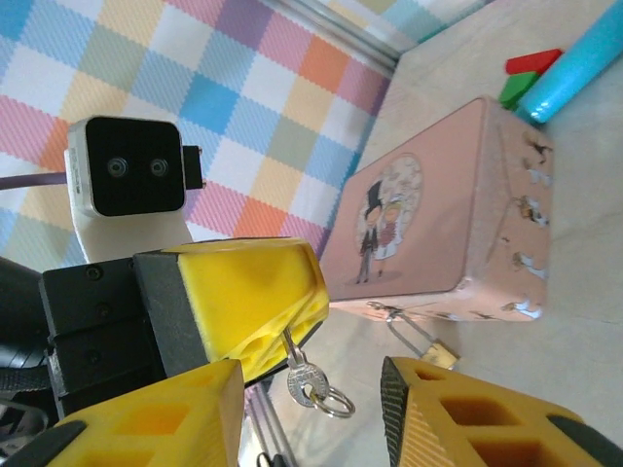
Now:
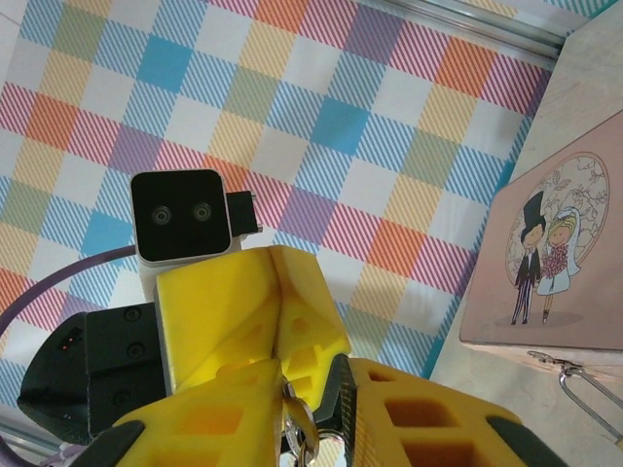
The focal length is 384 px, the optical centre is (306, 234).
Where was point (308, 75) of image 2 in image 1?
[177, 47]
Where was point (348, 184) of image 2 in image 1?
[218, 162]
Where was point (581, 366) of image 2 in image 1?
[401, 310]
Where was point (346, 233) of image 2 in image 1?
[213, 209]
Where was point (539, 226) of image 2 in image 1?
[378, 207]
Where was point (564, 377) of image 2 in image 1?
[390, 319]
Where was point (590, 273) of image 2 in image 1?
[409, 242]
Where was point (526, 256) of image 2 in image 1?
[368, 230]
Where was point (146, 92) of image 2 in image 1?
out of view
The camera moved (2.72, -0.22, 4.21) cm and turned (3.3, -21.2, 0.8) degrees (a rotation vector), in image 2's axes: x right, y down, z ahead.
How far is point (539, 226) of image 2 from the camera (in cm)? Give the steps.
In image 1: (378, 207)
Lens distortion: small
Corrected for the turn = (378, 207) rotated by (-3.3, 21.2, -0.8) degrees = (544, 225)
Parallax in x = 544 − 539 = 5 px, too small to triangulate
Depth by eye ≈ 32.1 cm
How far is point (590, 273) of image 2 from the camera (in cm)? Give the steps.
In image 1: (409, 242)
Lens distortion: small
Corrected for the turn = (409, 242) rotated by (-3.3, 21.2, -0.8) degrees = (588, 265)
Parallax in y = 265 − 273 = -8 px, too small to triangulate
Depth by eye ≈ 24.6 cm
